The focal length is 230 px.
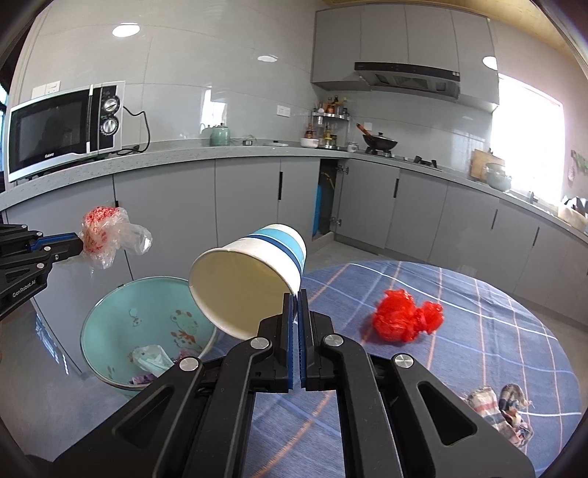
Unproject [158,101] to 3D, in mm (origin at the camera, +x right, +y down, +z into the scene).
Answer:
(-757, -798, 950)

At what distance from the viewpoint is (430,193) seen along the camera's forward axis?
4.658 feet

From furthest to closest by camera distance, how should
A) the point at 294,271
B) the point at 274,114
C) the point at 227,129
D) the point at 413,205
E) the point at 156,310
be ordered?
1. the point at 274,114
2. the point at 413,205
3. the point at 227,129
4. the point at 156,310
5. the point at 294,271

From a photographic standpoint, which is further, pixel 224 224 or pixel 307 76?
pixel 307 76

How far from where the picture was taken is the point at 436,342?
0.24m

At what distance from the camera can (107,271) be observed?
565 mm

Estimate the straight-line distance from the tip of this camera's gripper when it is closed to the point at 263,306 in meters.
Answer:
0.03

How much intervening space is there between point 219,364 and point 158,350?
0.33 metres

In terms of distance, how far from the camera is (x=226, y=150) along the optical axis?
2.630 ft

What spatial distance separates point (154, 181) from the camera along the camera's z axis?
0.63 metres

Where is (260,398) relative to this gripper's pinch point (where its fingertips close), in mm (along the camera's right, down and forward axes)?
(-29, 105, 38)

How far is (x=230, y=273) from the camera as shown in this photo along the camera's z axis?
0.494 feet

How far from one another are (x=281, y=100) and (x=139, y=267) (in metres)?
1.75

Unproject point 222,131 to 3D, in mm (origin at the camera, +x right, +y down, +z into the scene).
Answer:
(-430, -694, 1270)

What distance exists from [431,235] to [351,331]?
161.2 cm

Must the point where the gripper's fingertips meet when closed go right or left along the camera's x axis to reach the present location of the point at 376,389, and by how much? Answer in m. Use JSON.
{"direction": "right", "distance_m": 0.023}

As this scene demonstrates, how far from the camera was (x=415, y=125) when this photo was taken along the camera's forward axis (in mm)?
1759

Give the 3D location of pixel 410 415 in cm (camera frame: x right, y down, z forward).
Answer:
(3.3, 4.9, 4.2)

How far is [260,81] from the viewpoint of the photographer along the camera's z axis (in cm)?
145.6

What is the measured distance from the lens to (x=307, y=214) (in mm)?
1488

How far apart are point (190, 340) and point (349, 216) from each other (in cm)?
169.7

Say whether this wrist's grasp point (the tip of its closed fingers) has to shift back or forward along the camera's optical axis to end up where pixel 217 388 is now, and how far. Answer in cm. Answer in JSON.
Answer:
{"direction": "back", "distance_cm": 7.5}

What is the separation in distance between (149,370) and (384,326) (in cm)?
34.8

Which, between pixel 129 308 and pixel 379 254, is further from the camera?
pixel 379 254

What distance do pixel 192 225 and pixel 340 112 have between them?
197.0 centimetres

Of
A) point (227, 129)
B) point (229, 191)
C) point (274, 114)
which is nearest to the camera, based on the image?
point (229, 191)

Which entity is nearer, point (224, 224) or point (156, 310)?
point (156, 310)
